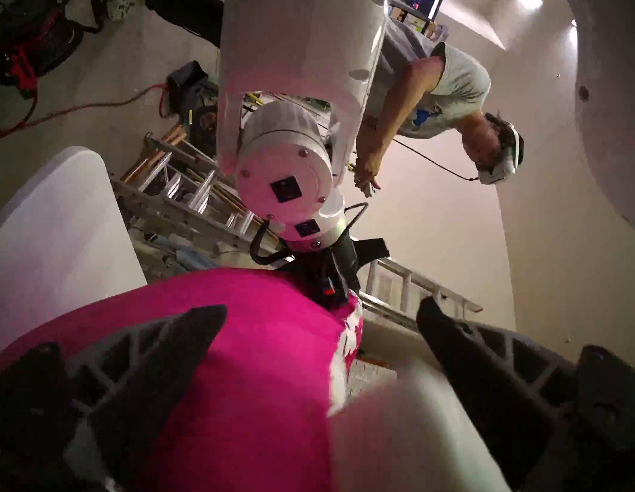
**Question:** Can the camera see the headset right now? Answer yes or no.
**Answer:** yes

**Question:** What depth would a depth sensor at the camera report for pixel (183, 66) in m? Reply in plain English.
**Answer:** About 1.61m.

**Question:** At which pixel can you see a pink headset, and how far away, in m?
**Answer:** This photo doesn't show any pink headset.

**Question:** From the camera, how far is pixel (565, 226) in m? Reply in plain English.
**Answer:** Estimated at 2.25m.

